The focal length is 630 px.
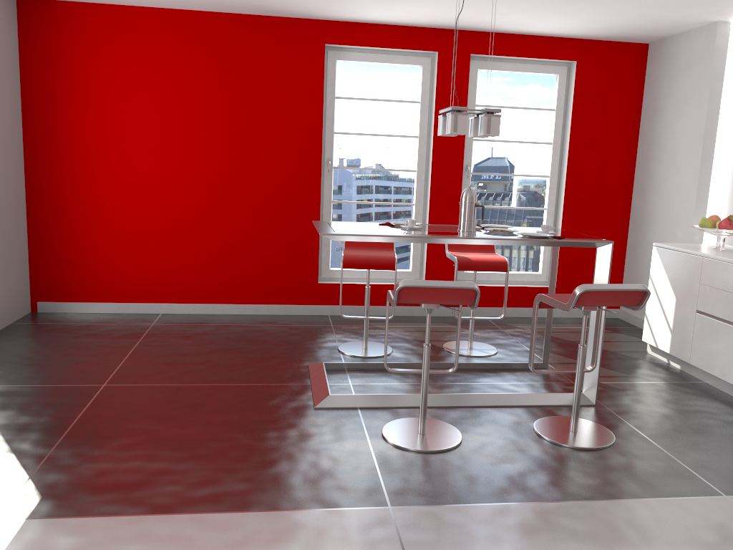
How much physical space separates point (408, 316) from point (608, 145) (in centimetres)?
248

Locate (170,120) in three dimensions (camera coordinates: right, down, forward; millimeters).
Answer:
(-1675, -1320, 5432)

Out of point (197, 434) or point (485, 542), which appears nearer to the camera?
point (485, 542)

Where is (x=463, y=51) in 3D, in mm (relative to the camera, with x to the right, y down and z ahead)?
(865, -1987, 5658)

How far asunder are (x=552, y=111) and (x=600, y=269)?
2.72 meters

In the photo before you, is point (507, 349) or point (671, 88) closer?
point (507, 349)

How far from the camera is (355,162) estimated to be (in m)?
5.82

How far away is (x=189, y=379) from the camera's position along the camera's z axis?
4006mm

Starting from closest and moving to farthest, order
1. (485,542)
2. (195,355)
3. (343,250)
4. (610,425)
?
(485,542) → (610,425) → (195,355) → (343,250)

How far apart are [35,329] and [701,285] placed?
4.97 metres

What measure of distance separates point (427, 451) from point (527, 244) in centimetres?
134

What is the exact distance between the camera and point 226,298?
226 inches

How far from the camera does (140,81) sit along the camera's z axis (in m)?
5.34

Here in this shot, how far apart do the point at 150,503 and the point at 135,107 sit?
383 centimetres

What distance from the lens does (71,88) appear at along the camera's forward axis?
5.29 meters

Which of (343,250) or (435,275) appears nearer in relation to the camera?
(343,250)

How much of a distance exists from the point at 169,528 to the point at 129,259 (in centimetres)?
364

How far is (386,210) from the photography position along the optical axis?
5931 millimetres

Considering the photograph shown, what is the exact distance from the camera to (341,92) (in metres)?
5.70

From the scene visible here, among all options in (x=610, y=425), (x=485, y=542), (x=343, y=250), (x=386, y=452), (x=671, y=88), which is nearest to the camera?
(x=485, y=542)

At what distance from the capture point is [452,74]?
18.6 ft

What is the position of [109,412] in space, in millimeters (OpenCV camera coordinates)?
(-1389, 744, 3425)

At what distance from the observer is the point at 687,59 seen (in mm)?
5307
